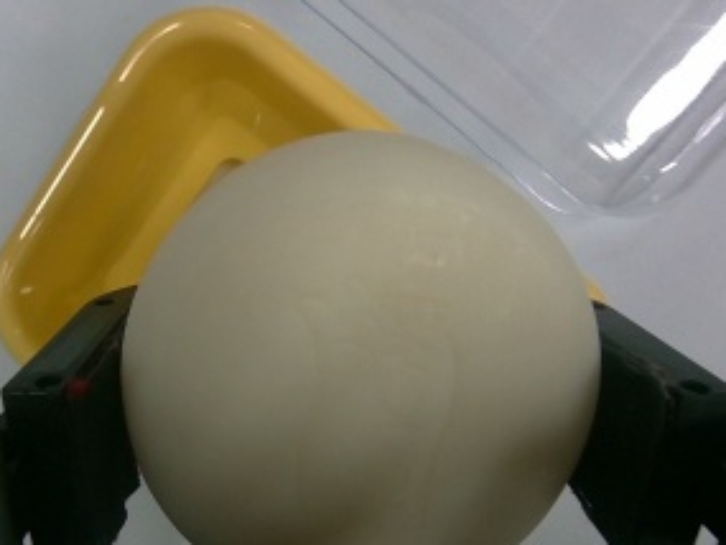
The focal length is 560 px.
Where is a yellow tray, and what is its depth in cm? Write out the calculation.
Position in the image: (212, 95)
Edges: (4, 245), (304, 58)
Size in the image = √((304 - 4)² + (245 - 58)²) = 354 px
True size ≈ 8.1 cm
Distance from the camera = focal length · true size / size in the image = 560 · 8.1 / 354 = 12.8 cm
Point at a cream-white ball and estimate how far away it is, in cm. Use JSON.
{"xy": [360, 365], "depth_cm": 7.0}
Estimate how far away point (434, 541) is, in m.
0.076
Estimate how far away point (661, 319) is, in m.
0.156
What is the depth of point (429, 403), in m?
0.071
